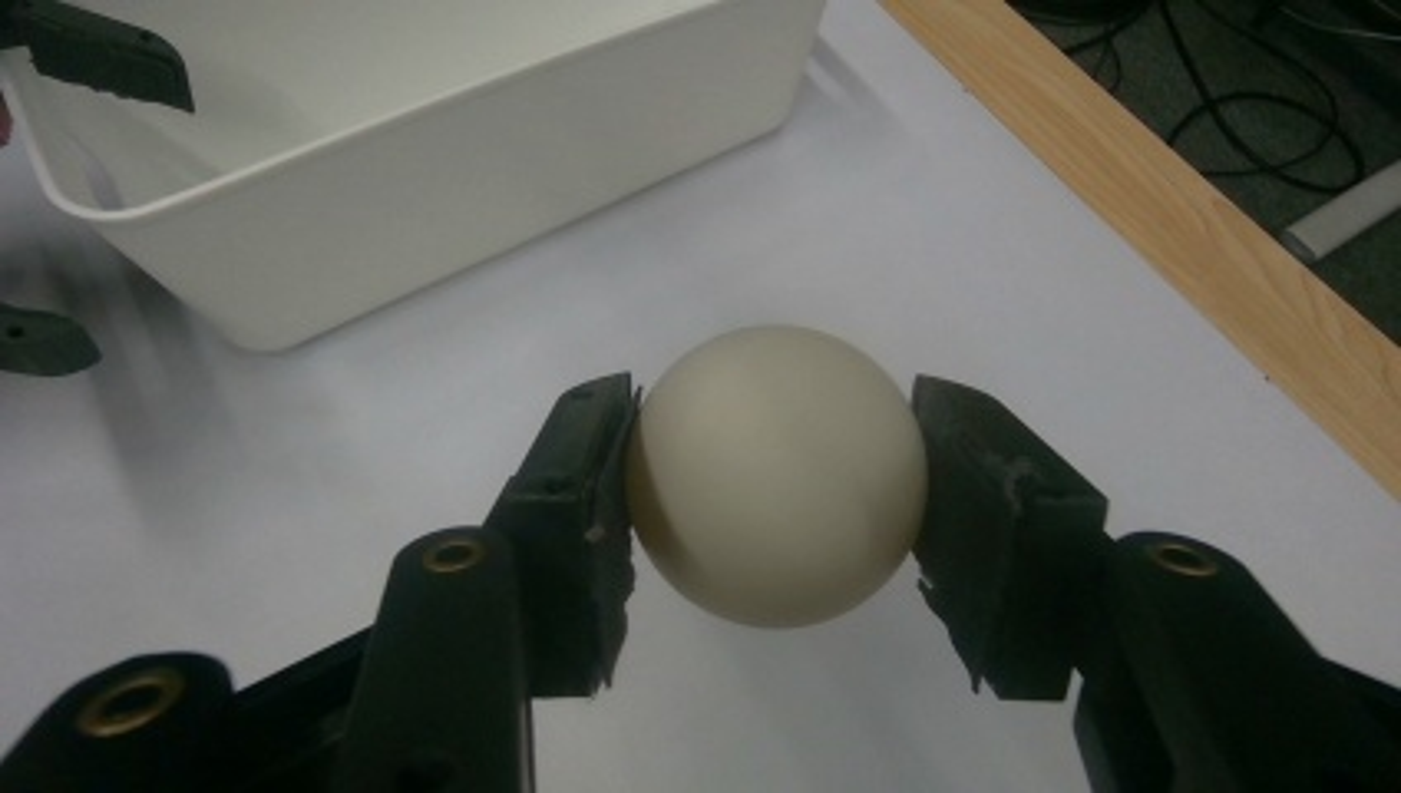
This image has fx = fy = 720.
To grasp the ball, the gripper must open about 3.7 cm.
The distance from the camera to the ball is 8.4 cm.
